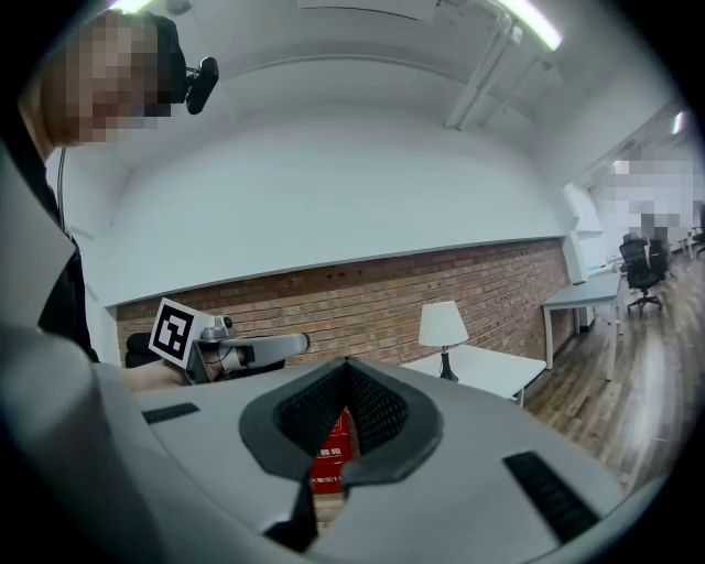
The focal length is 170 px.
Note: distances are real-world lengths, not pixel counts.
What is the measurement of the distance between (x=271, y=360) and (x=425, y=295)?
1.057m

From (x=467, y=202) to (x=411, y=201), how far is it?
51.5 centimetres

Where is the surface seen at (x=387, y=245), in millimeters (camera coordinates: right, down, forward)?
(202, -196, 939)

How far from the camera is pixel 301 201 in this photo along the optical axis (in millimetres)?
930

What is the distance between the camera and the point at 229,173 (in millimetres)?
904

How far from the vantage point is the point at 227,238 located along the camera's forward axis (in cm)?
84.3

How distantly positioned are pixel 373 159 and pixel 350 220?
1.868ft

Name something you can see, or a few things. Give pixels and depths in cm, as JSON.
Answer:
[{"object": "lamp", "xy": [443, 328], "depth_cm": 61.4}]

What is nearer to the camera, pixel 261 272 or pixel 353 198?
pixel 261 272

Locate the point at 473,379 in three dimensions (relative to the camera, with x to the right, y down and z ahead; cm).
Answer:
(52.8, 44.0, 56.7)

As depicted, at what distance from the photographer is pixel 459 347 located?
0.964 meters

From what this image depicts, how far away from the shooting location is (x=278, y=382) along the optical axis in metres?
0.071

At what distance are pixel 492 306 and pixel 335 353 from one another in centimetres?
124.9

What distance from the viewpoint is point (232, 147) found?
94.1 centimetres

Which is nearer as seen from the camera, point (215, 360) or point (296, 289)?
point (215, 360)

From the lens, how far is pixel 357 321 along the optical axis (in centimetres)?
98.4

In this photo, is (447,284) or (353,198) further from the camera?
(447,284)

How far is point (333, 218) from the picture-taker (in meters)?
0.933
